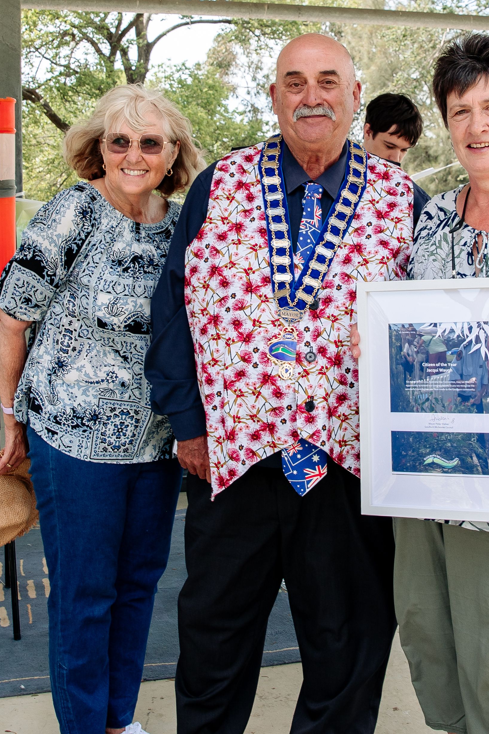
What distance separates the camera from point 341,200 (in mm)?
2378

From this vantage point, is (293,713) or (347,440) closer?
(347,440)

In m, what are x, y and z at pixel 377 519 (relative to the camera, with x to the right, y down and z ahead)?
(0.35, 0.41, 2.47)

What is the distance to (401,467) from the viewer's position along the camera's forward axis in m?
2.01

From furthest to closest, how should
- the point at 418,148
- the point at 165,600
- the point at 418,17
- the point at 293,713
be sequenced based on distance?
the point at 418,148 → the point at 418,17 → the point at 165,600 → the point at 293,713

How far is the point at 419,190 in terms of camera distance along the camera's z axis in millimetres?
2556

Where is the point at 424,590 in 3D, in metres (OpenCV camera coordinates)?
(0.43, 0.53, 2.20)

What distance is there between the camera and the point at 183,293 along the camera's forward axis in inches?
97.8

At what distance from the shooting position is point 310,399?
227 cm

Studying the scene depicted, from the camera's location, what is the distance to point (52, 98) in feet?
71.0

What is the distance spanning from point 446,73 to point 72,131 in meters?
1.11

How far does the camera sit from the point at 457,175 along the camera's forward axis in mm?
30517

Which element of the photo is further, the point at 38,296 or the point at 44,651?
the point at 44,651

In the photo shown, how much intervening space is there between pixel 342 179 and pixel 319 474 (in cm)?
76

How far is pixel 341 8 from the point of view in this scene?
10121mm

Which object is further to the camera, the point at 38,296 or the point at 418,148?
the point at 418,148

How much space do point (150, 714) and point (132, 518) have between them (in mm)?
843

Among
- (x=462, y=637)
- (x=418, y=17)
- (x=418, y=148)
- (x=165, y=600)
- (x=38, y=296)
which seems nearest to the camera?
(x=462, y=637)

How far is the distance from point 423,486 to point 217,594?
75 centimetres

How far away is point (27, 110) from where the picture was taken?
2182cm

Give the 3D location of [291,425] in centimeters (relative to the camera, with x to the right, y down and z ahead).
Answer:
(12, 14, 229)

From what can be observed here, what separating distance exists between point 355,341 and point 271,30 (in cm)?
2339

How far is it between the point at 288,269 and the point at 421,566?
31.0 inches
